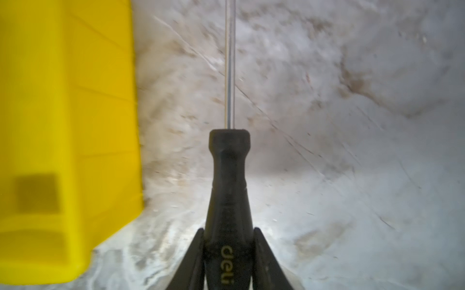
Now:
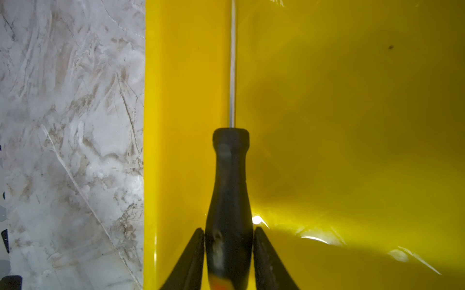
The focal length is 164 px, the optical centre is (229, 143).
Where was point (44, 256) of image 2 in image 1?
out of view
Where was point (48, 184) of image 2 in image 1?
out of view
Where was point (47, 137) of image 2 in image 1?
out of view
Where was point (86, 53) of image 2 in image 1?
out of view
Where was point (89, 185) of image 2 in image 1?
out of view
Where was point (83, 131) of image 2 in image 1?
out of view
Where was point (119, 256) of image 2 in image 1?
out of view
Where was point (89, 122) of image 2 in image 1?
out of view
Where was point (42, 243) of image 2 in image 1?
out of view
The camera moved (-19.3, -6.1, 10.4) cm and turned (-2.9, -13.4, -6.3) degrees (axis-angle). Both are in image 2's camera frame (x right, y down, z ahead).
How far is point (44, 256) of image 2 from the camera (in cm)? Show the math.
In image 1: out of view, so can't triangulate
Estimated depth ≈ 26.8 cm
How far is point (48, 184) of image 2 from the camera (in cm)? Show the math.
In image 1: out of view, so can't triangulate
Estimated depth ≈ 25.3 cm
